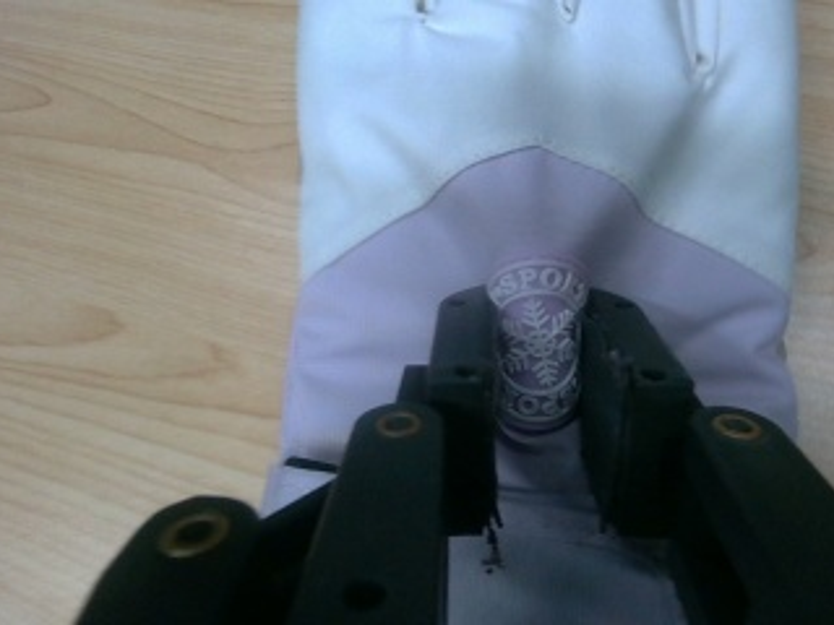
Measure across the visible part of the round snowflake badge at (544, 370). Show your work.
Physical size ≈ 2.6 cm
Edges: (534, 264), (550, 430)
Apparent size = √((550 − 534)² + (430 − 264)²) = 167 px
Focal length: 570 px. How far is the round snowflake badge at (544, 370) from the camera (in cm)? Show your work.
Distance = focal length × physical size ÷ apparent size = 570 × 2.6 ÷ 167 = 8.9 cm
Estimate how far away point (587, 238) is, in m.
0.089
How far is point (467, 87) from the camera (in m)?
0.090
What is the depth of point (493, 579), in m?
0.079
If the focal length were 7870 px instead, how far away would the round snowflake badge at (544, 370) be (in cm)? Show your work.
Distance = focal length × physical size ÷ apparent size = 7870 × 2.6 ÷ 167 = 122.5 cm
